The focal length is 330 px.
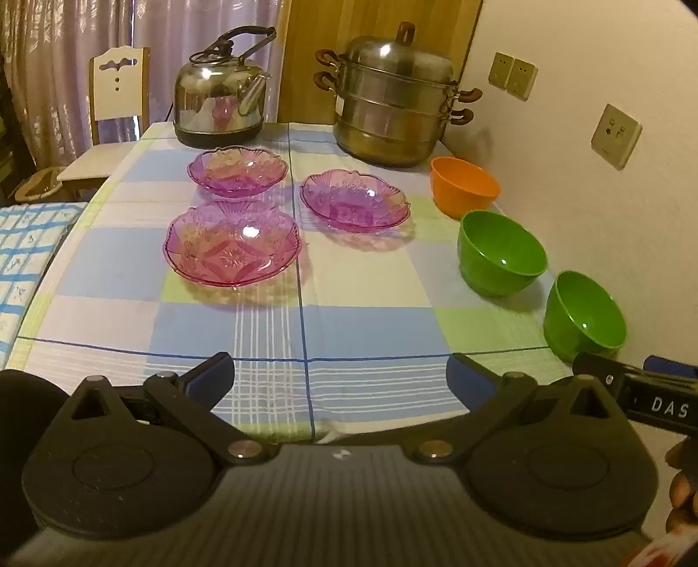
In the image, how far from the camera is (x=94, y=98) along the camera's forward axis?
116.0cm

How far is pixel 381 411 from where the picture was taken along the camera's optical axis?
1.002 feet

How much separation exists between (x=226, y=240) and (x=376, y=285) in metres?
0.223

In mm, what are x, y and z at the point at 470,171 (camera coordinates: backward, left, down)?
(-621, -273, -220)

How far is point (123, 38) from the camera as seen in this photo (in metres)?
1.024

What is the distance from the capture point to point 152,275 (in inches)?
14.91

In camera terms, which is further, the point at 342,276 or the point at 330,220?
the point at 330,220

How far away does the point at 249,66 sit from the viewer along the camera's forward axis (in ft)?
1.934

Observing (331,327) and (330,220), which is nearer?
(331,327)

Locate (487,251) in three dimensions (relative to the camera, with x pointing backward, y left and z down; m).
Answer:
(-0.495, -0.241, -0.040)

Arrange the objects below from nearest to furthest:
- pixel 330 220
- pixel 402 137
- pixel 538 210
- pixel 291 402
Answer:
pixel 291 402 < pixel 330 220 < pixel 538 210 < pixel 402 137

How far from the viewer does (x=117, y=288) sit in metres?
0.351

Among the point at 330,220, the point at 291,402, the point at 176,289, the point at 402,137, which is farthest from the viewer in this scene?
the point at 402,137

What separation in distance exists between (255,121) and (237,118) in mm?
59

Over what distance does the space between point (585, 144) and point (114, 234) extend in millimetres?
807

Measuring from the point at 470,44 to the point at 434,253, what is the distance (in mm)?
697

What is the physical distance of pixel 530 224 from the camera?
0.586 metres

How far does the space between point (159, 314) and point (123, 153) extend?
143.1 centimetres

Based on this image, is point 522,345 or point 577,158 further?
point 577,158

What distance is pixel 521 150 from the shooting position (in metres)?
0.594

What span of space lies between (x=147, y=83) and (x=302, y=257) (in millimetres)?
1543

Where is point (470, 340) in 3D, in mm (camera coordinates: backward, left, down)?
(-386, -166, 83)

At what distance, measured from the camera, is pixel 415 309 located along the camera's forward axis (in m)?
0.413
